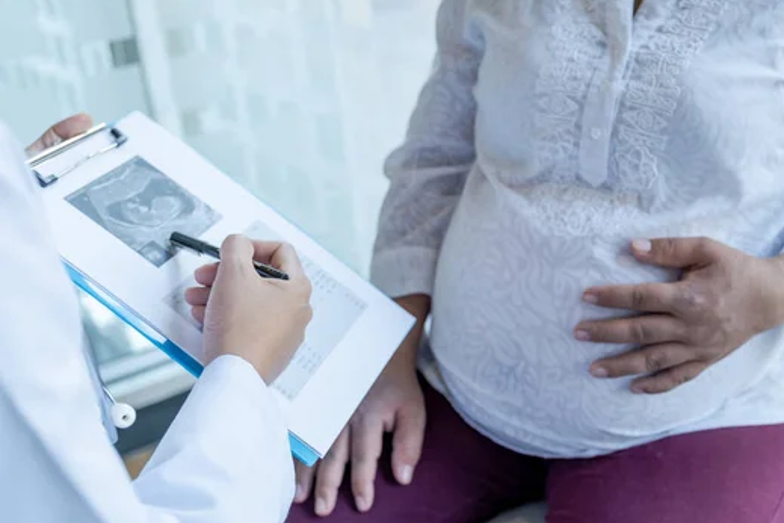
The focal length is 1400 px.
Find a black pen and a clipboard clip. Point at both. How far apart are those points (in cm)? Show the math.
Black pen: pixel (216, 254), depth: about 102.2 cm
Clipboard clip: pixel (70, 145), depth: about 103.4 cm
Gap across the image: about 13.7 cm
Depth gap = 103.4 - 102.2 = 1.2 cm
Total distance = sqrt(gap across the image^2 + depth gap^2) = sqrt(13.7^2 + 1.2^2) = 13.8 cm
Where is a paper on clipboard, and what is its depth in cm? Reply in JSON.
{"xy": [159, 274], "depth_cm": 100.9}
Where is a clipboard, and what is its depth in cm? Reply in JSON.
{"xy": [114, 144], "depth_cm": 105.2}
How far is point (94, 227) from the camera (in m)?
1.00
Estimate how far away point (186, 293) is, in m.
0.99
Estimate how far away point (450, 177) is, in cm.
128.8
